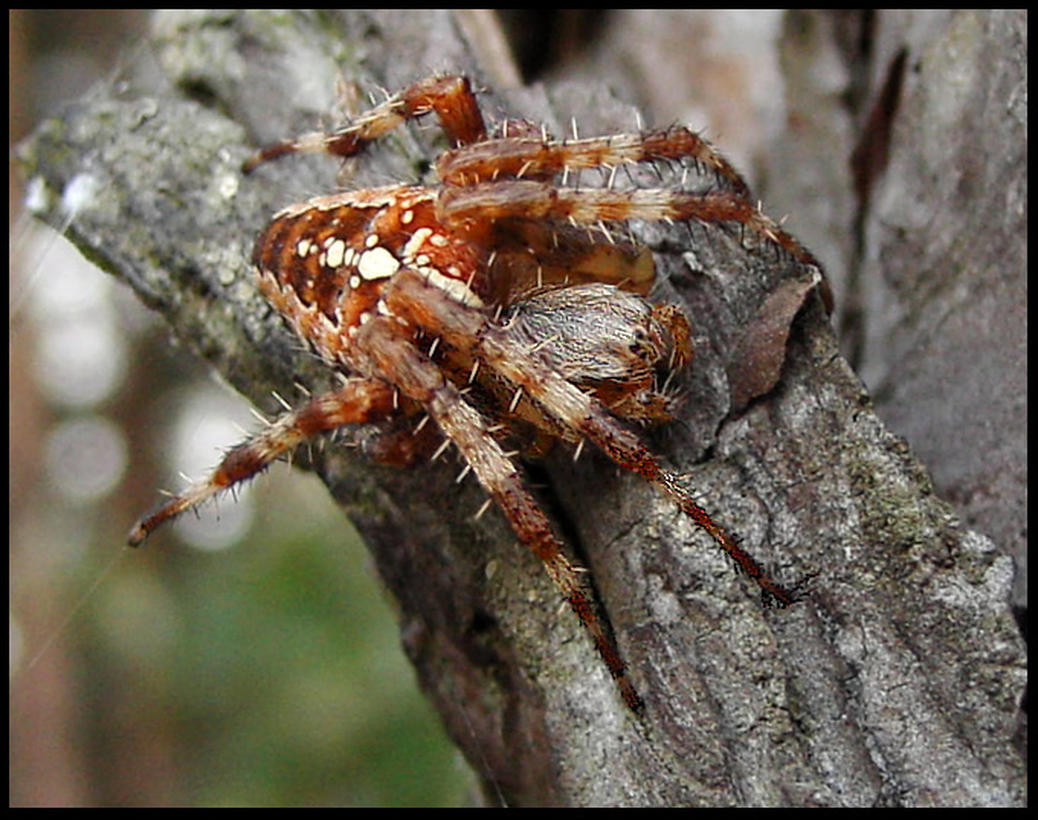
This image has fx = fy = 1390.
Input: Give me the range from the camera to the brown spider at pixel 490,309.
Output: 3.9 centimeters
Input: Give me the range from the camera to the spot at 924,695.
Output: 3.2 centimeters
Input: Give me the range from the camera to the spot at 394,46.
Output: 4.5 centimeters
Input: Give me the range from the camera to the spot at 428,206.
Output: 3.9 centimeters
Input: Give me the range from the camera to the spot at 457,571.
Output: 3.8 centimeters
